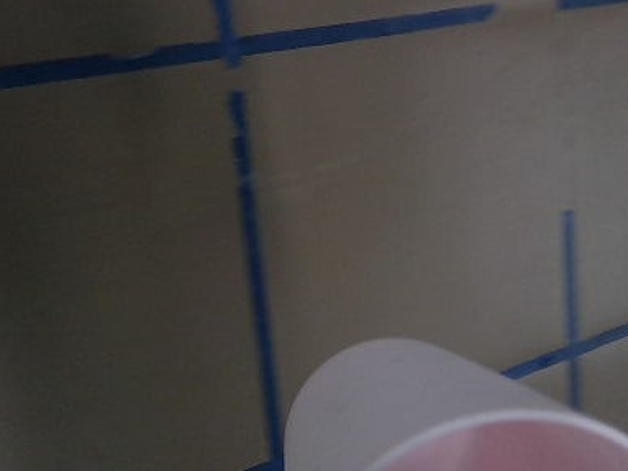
Compare the depth of the point at <105, 43> and the point at <523, 383>. Which is farther? Answer in a sentence.
=> Comparing the point at <523, 383> and the point at <105, 43>, the more distant object is the point at <523, 383>.
Compare the depth of the point at <248, 163> and the point at <502, 138>. Which is farther? Answer in a sentence.
=> Comparing the point at <502, 138> and the point at <248, 163>, the more distant object is the point at <502, 138>.
Compare the depth of the point at <18, 76> and the point at <471, 87>. Which is farther? Answer in a sentence.
=> Comparing the point at <471, 87> and the point at <18, 76>, the more distant object is the point at <471, 87>.
